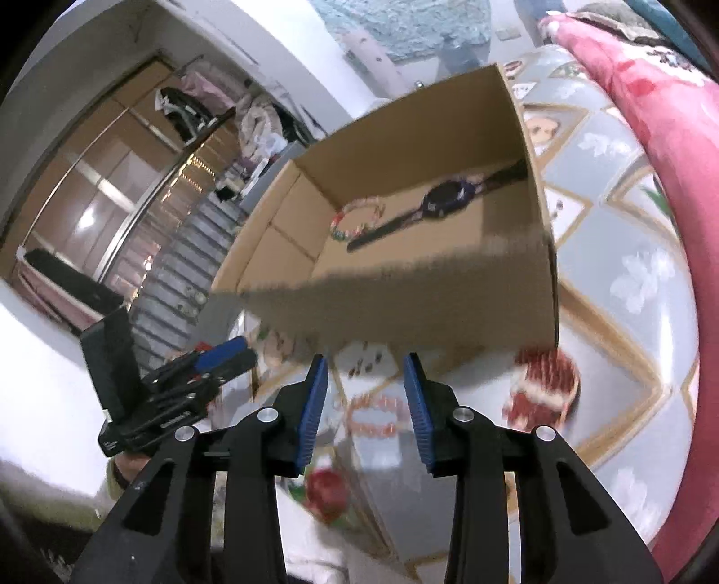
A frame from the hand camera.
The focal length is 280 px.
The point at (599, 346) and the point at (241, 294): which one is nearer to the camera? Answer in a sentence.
That's the point at (599, 346).

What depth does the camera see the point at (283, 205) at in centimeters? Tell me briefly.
32.8 cm.

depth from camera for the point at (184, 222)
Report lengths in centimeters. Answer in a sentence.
It's roughly 204.0 cm from the lens.

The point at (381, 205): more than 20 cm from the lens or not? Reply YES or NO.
YES

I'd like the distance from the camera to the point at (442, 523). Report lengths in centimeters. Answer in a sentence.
The point at (442, 523) sits about 12.6 cm away.

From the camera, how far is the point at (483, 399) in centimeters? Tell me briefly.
About 15.8 cm from the camera.

